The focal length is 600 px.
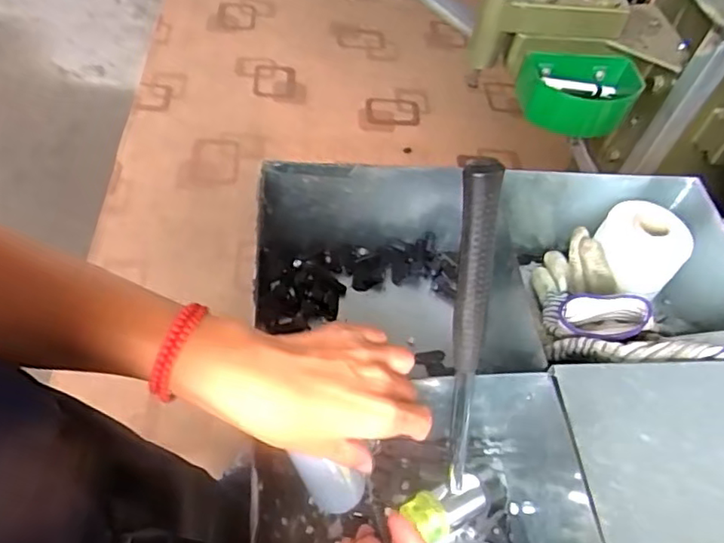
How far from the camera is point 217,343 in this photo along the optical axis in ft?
0.980

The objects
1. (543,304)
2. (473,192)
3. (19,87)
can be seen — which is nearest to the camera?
(473,192)

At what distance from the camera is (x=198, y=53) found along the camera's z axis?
6.591 feet

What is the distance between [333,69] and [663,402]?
1.845m

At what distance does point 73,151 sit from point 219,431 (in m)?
1.572

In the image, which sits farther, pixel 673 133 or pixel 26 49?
pixel 26 49

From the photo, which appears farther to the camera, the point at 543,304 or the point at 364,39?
the point at 364,39

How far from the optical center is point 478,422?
0.493 metres

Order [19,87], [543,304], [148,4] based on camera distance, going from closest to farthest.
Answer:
[543,304] → [19,87] → [148,4]

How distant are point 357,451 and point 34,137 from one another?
176.5cm

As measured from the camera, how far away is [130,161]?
1738 mm

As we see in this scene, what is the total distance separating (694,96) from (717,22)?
3.41 inches

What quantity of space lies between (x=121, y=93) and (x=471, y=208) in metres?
1.834

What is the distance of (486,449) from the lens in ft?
1.613

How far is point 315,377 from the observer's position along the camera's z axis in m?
0.307

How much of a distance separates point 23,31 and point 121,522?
7.256ft

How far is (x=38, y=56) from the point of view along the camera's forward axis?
190.5 cm

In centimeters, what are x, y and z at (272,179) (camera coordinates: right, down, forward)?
(-7.8, -8.0, 52.0)

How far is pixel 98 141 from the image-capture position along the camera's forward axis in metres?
1.777

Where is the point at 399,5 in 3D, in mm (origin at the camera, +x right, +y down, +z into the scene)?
(141, -1008, 2281)

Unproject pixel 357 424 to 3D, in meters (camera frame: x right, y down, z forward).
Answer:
(-0.003, 0.081, 0.314)

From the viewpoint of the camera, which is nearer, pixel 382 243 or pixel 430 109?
pixel 382 243

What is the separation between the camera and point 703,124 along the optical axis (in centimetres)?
76.8
